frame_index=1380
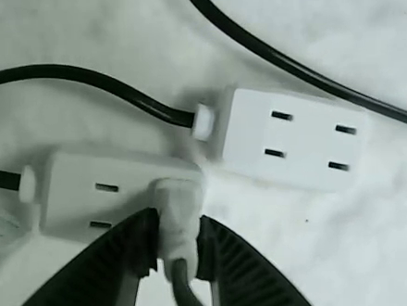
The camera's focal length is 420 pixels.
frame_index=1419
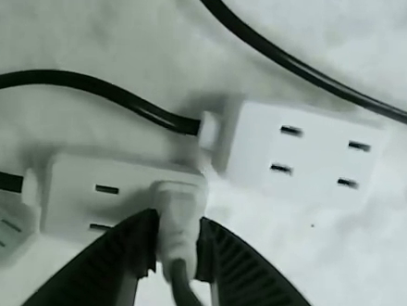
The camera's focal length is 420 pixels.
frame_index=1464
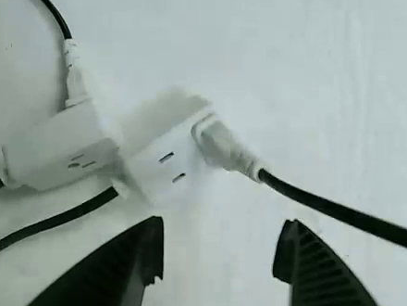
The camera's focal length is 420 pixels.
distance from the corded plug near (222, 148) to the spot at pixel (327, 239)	2.8 inches
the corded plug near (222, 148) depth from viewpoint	7.3 inches
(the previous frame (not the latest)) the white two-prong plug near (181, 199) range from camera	5.1 inches
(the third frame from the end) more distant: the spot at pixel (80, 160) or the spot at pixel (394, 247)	the spot at pixel (394, 247)
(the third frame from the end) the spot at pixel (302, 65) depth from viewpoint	5.2 inches
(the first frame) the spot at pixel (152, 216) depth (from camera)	5.1 inches
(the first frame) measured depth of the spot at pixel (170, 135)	5.2 inches
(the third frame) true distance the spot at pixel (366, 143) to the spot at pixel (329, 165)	0.9 inches
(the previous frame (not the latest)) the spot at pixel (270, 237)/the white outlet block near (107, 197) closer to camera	the white outlet block near (107, 197)
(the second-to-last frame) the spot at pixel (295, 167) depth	5.0 inches
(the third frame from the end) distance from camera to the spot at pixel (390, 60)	5.5 inches
